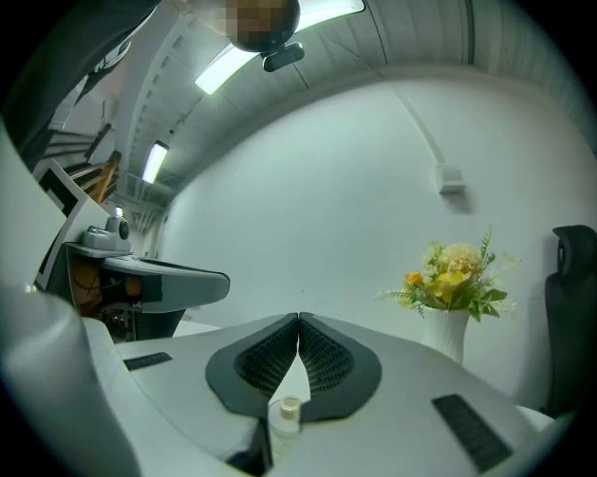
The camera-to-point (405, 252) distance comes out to 37 centimetres.
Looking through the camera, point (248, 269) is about 67 centimetres away.
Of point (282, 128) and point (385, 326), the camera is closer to point (385, 326).
